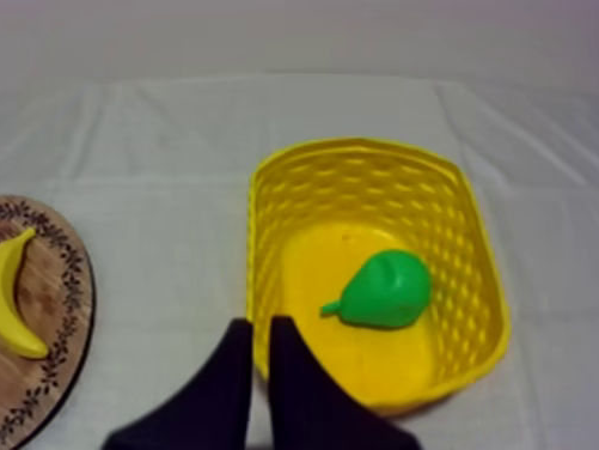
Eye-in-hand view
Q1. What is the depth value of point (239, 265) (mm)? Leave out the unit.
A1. 419

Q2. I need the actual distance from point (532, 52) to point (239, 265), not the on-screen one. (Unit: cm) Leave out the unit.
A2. 49.5

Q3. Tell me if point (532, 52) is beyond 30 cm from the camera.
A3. Yes

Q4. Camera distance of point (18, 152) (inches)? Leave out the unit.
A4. 19.6

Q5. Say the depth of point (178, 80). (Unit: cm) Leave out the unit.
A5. 57.5

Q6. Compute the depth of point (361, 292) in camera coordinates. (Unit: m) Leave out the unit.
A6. 0.366

